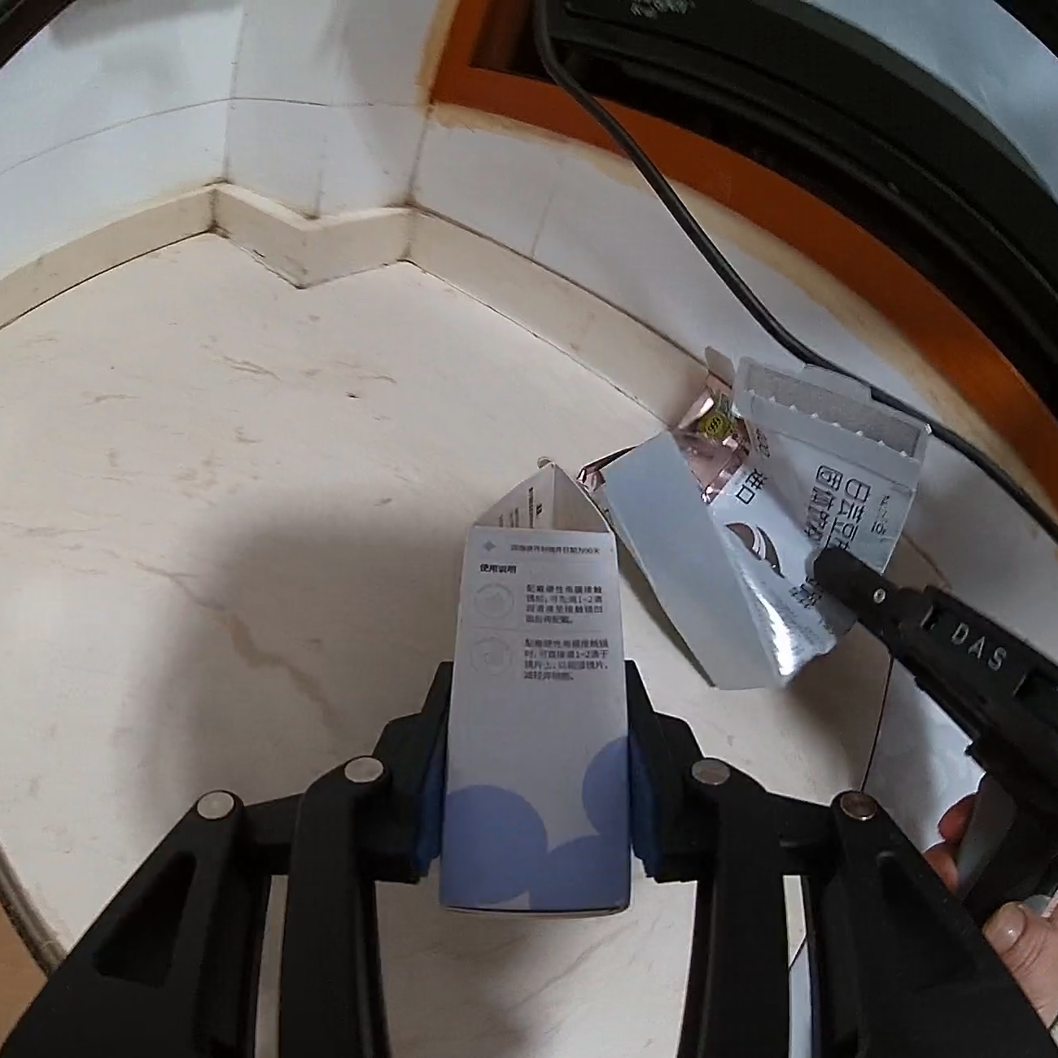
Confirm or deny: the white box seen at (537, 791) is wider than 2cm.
Yes.

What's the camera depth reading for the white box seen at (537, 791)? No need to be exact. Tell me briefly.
8cm or so.

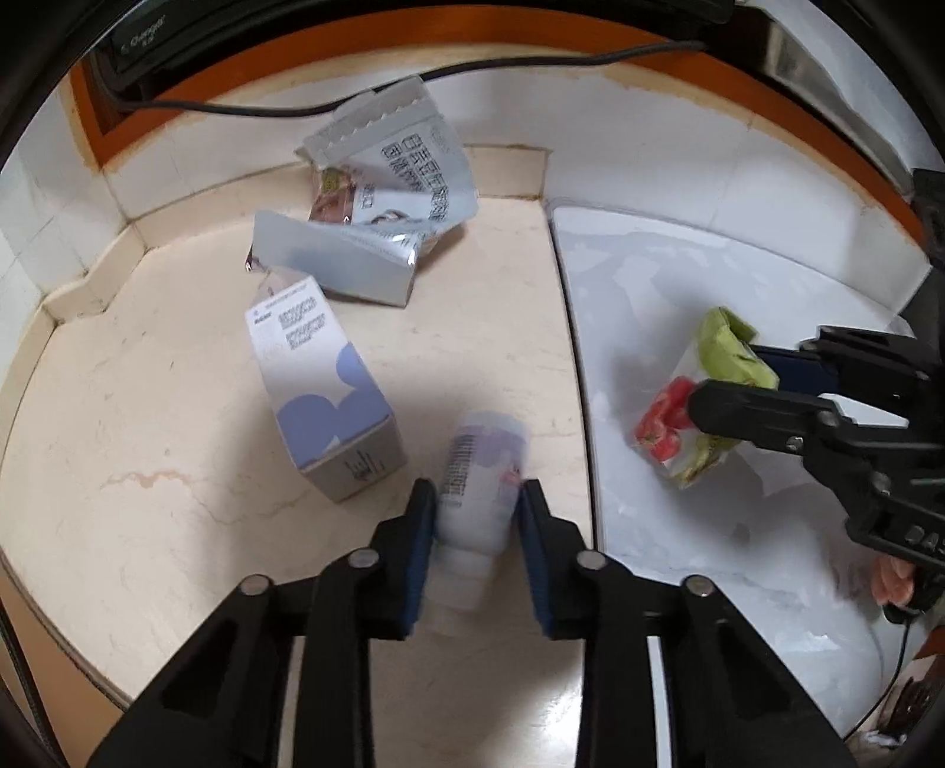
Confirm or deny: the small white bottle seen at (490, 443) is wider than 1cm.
Yes.

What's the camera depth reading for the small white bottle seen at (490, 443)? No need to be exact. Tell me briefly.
11cm or so.

